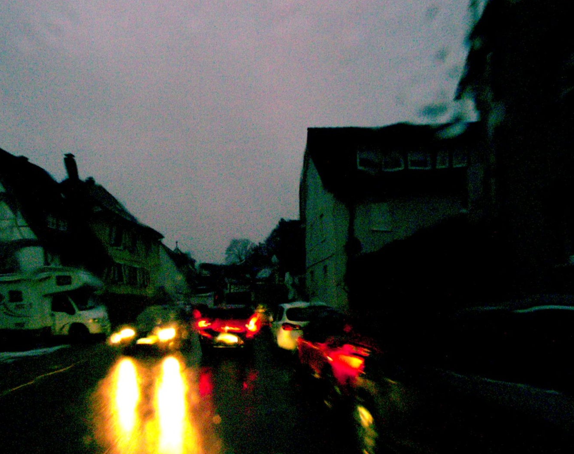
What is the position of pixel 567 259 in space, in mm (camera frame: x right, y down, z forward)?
(4763, 629, 8301)

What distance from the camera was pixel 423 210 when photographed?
21.7m

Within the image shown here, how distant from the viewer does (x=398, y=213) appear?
2144 centimetres

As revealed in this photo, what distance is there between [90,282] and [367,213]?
13059mm

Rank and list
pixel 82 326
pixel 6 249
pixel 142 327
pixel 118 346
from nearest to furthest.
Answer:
1. pixel 142 327
2. pixel 118 346
3. pixel 82 326
4. pixel 6 249

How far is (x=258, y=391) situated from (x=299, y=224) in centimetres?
2262

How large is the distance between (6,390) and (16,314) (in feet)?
30.9

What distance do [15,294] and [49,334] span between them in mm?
2110

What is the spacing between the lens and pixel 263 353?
11.5 meters

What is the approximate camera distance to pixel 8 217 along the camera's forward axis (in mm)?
20687

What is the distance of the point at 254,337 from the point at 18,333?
9.88m

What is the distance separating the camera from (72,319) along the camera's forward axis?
14.6 metres

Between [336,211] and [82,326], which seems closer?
[82,326]

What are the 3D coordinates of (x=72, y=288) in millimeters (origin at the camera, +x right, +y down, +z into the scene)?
(-8089, 2189, 14682)

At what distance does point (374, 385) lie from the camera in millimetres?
3599

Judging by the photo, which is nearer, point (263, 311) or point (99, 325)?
point (99, 325)

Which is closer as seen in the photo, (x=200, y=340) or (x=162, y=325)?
(x=200, y=340)

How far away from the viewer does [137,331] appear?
1230 cm

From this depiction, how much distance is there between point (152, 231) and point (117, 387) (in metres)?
30.4

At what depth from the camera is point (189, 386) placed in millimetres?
7100

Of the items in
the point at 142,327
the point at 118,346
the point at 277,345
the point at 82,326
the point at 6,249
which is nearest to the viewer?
the point at 277,345

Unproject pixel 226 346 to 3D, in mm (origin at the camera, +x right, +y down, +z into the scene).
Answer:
(-1634, 3217, 11189)

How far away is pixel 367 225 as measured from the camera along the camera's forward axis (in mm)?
21159
